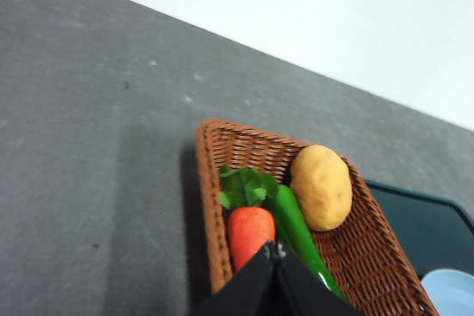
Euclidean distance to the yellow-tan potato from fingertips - 27 cm
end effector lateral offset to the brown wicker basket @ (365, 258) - 9 cm right
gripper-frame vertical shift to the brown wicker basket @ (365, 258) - 14 cm down
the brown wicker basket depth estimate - 39 cm
